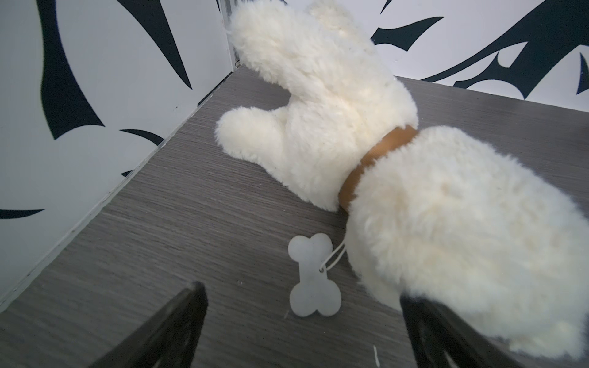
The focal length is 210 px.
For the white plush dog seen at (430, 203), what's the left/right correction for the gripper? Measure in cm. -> 4.9 cm to the right
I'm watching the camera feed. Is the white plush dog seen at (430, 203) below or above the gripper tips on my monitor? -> above
